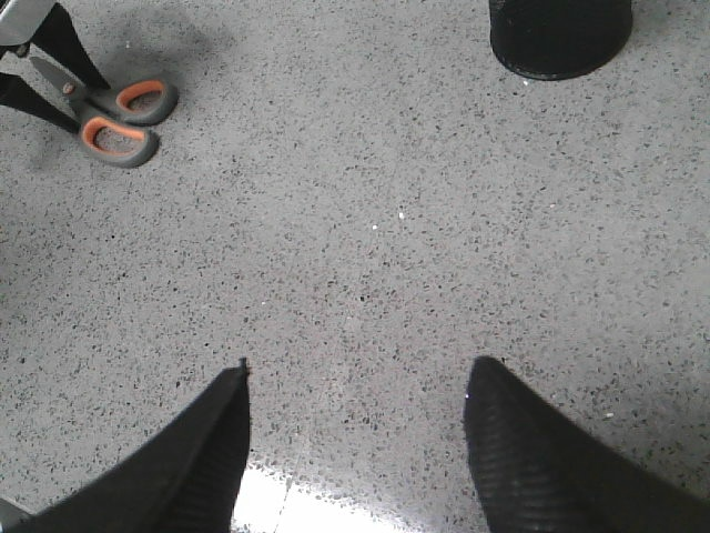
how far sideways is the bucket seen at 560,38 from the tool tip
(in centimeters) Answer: Right 12.1 cm.
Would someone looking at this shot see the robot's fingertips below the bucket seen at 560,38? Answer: Yes.
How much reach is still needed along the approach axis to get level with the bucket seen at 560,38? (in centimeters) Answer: 24.5 cm.
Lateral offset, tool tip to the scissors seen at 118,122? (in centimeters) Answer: Left 18.0 cm.
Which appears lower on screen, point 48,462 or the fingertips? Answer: Point 48,462.
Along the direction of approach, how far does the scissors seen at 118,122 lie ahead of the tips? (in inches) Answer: 13.1 in.
